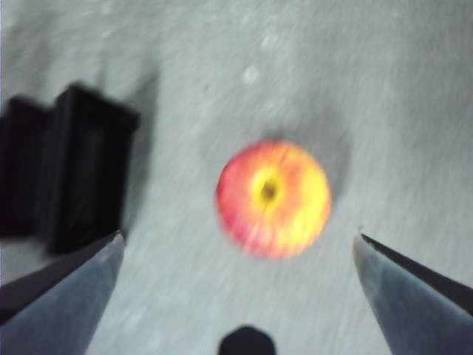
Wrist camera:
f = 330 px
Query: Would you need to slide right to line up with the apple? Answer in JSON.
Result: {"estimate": true}
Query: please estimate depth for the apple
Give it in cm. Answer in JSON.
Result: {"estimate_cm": 19.5}
